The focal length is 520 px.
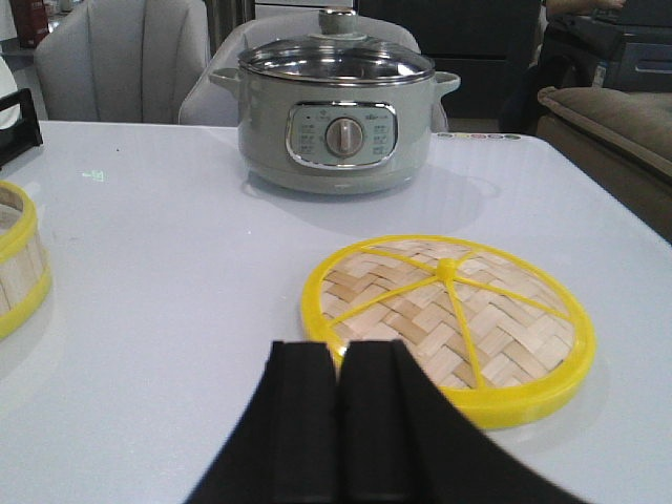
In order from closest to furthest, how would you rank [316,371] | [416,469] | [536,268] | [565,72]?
[416,469] < [316,371] < [536,268] < [565,72]

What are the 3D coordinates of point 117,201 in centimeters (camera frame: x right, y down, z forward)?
(-24.7, -4.5, 59.6)

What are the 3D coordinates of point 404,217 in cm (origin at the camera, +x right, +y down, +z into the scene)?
(8.2, -2.5, 58.5)

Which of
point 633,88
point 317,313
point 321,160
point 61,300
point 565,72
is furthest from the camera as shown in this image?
point 565,72

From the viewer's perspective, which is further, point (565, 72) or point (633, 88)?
point (565, 72)

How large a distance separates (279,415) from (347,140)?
482mm

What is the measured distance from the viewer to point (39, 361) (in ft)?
1.182

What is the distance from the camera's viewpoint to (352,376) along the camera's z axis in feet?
0.333

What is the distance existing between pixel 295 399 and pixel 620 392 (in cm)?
34.0

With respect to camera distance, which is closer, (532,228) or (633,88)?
(532,228)

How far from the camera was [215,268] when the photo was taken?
1.560ft

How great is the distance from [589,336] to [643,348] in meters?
0.057

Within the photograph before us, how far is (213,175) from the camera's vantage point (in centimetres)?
67.4

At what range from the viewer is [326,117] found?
0.545m

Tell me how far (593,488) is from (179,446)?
235 mm

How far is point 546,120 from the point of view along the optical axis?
1.639m

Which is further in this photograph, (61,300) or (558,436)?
(61,300)

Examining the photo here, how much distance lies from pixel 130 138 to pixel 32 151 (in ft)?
0.439

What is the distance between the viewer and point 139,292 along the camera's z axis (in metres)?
0.437

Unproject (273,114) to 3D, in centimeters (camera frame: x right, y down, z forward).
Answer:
(-6.5, -13.7, 56.7)

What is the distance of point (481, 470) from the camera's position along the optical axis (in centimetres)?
7.2

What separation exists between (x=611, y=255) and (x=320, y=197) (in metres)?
0.319

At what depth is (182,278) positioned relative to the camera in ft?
1.501
